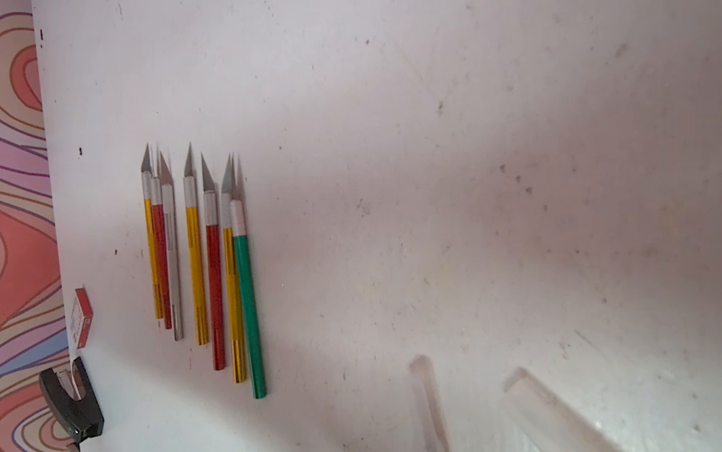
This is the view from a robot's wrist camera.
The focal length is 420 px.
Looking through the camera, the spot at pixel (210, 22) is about 267 millimeters away.
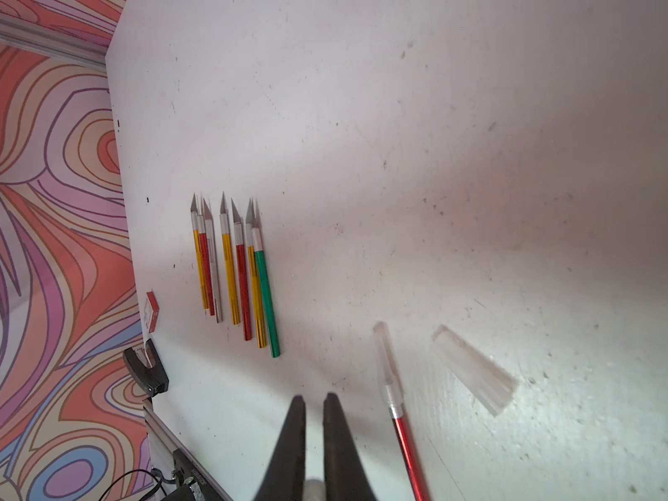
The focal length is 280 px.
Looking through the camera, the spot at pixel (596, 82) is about 114 millimeters away.
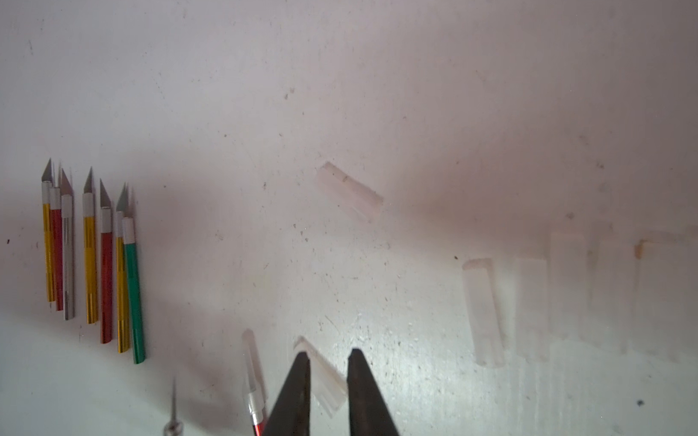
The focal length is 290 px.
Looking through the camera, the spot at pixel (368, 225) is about 166 millimeters away.
